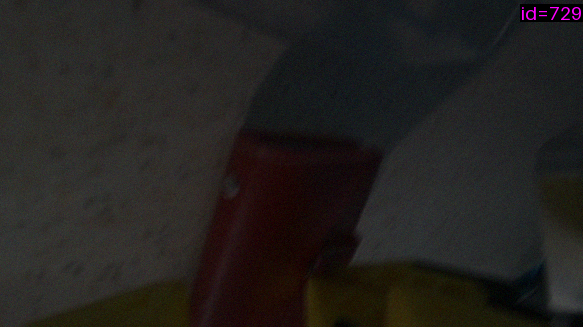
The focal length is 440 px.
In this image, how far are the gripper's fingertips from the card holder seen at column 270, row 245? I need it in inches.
2.2 inches

